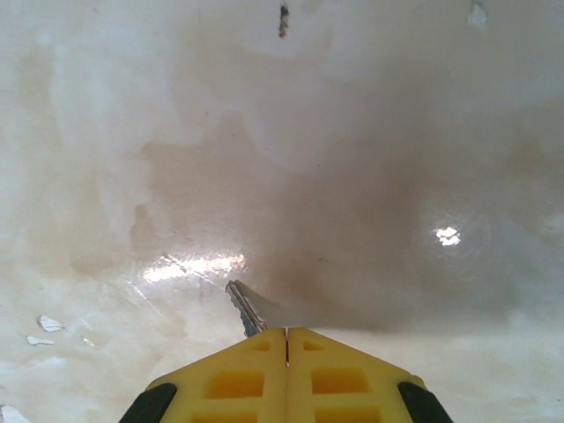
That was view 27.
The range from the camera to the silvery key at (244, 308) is 10cm.
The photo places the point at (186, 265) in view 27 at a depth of 10cm.
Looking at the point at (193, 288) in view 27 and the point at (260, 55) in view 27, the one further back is the point at (193, 288) in view 27.
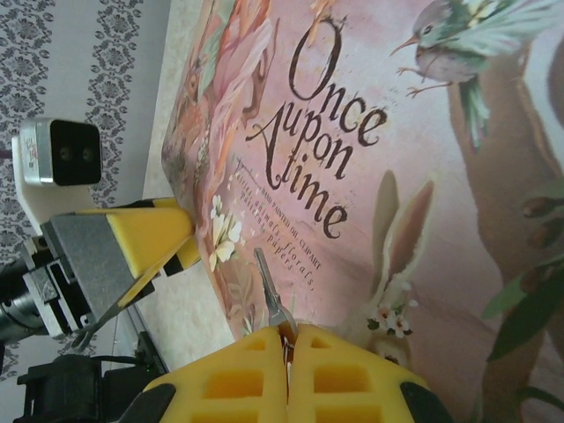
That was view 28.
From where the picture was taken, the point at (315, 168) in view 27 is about 9cm away.
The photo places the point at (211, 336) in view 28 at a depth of 36cm.
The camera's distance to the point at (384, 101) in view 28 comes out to 9cm.
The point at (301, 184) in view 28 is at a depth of 12cm.
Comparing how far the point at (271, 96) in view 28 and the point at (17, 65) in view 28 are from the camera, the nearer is the point at (271, 96) in view 28.
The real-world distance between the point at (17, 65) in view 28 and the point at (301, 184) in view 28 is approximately 68cm.
